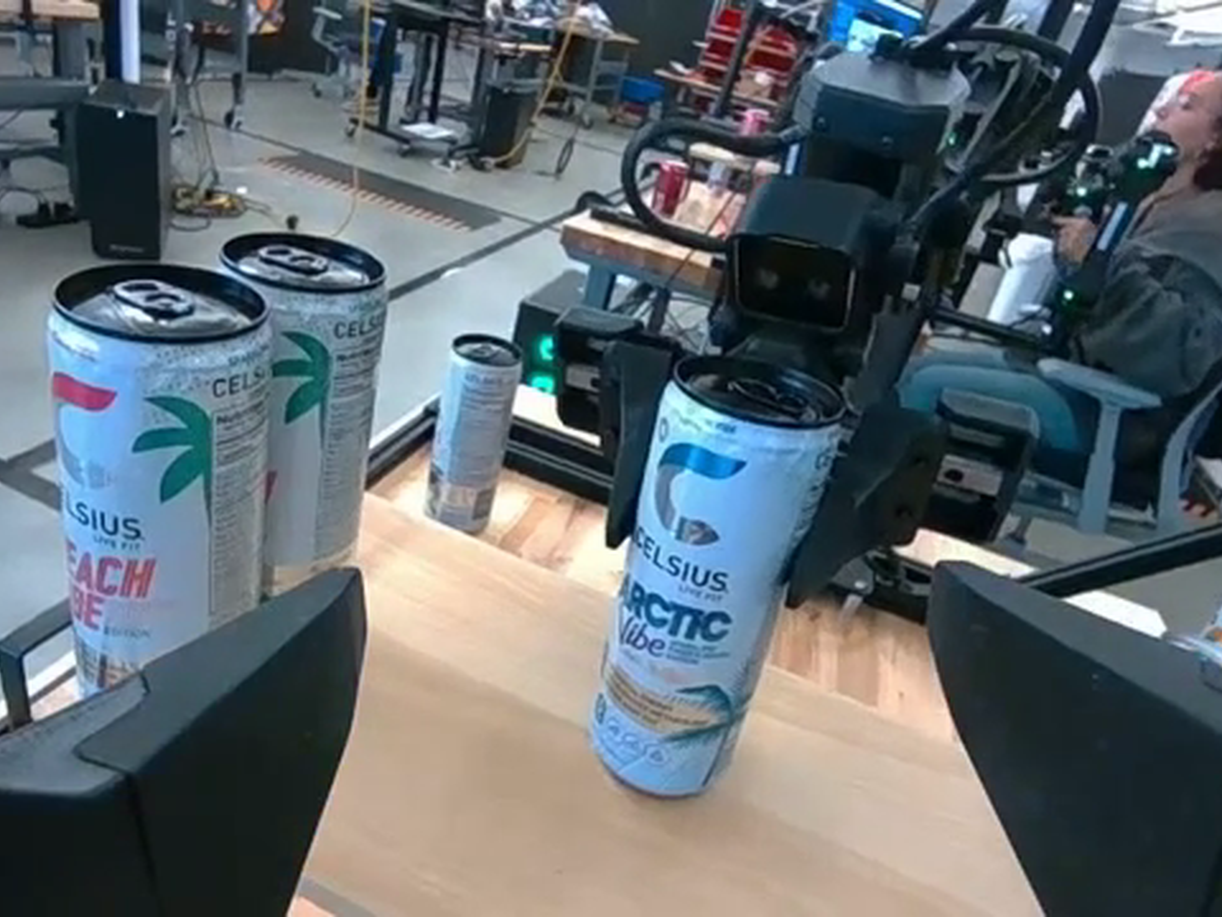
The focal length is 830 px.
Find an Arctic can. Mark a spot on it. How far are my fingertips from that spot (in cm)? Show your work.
Where the fingertips would meet: at (644, 609), depth ~ 11.0 cm
Arctic can: at (487, 357), depth ~ 62.8 cm
Ahead = object depth - fingertip depth = 62.8 - 11.0 = 51.8 cm
Right of the fingertips ~ -7.1 cm
Down from the fingertips ~ -10.1 cm
Distance = sqrt(ahead**2 + right**2 + down**2) = sqrt(51.8**2 + (-7.1)**2 + (-10.1)**2) = 53.3 cm
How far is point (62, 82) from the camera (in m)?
3.243
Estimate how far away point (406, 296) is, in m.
3.418
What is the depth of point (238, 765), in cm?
7.4
